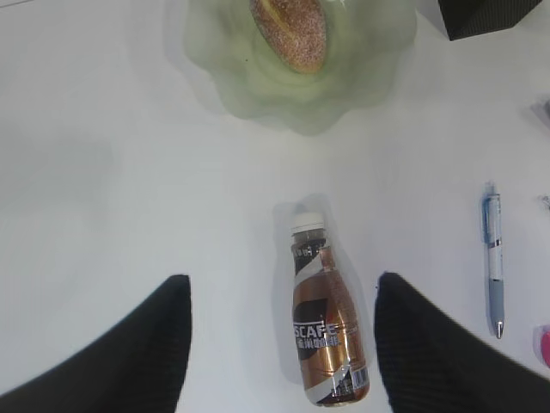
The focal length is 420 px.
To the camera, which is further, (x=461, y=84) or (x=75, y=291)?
(x=461, y=84)

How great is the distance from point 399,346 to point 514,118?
0.421 meters

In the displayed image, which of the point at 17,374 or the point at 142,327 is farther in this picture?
the point at 17,374

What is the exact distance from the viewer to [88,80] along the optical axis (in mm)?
447

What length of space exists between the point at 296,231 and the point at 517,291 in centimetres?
22.9

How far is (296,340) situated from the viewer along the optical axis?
1.238ft

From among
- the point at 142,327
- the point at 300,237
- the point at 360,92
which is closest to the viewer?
the point at 142,327

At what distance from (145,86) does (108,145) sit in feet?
0.240

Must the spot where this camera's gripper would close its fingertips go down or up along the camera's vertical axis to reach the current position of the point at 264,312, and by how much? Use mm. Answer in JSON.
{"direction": "down", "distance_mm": 86}

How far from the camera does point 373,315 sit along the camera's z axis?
416 millimetres

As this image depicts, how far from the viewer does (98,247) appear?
0.423 metres

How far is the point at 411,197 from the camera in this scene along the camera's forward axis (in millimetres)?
431

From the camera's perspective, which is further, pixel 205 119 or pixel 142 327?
pixel 205 119

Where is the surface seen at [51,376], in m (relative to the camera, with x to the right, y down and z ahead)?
(-0.037, 0.031, 0.071)

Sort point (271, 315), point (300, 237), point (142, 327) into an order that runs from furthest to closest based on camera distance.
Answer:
1. point (271, 315)
2. point (300, 237)
3. point (142, 327)

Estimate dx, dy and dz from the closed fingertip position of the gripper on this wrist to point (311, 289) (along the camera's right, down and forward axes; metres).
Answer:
(0.030, 0.054, 0.252)

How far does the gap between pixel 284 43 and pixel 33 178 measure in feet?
0.939

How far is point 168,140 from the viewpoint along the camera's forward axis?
43.8cm

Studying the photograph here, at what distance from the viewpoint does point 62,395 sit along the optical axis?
6.5cm

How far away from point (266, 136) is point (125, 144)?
14.6cm

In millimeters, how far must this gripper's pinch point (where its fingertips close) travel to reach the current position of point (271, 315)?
308

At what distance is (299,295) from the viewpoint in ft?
1.239

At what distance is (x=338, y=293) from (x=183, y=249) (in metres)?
0.159

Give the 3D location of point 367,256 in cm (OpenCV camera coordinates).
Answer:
(9.2, 6.4, 42.3)

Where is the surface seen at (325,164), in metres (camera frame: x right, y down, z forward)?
(0.052, -0.029, 0.436)

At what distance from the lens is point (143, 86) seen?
446mm

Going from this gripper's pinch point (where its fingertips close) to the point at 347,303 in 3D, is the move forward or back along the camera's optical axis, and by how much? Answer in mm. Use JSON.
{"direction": "forward", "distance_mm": 256}
